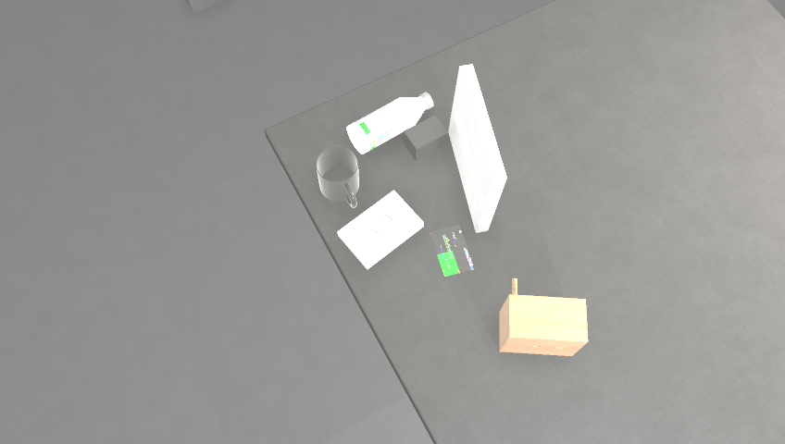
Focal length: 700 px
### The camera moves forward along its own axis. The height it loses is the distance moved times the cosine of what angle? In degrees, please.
24

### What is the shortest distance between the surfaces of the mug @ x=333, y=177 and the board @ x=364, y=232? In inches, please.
0.6

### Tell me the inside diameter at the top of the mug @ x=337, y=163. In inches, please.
2.7

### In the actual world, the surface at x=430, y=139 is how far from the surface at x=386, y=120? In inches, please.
3.3

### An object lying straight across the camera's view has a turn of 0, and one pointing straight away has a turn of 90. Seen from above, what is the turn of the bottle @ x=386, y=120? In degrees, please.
33

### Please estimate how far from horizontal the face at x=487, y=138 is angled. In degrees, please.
0

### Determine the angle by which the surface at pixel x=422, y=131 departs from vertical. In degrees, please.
90

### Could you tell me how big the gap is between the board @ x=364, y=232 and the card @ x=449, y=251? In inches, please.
0.6

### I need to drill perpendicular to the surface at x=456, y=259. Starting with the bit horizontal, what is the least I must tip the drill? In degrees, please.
90

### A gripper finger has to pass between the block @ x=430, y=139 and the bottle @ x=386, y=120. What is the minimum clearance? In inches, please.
0.3

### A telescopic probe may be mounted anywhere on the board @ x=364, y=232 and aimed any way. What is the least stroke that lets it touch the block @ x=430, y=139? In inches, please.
3.1

